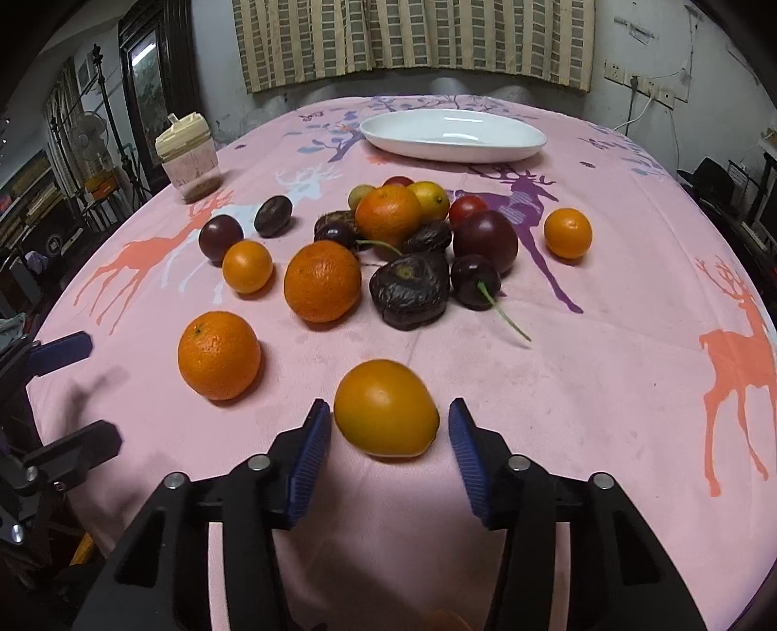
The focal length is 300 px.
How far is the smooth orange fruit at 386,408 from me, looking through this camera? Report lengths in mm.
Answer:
about 99 mm
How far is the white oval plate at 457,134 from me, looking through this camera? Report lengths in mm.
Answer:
about 374 mm
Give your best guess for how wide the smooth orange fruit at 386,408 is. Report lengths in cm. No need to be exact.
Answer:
about 4 cm
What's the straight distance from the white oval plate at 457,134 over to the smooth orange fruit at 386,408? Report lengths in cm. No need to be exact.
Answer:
about 44 cm
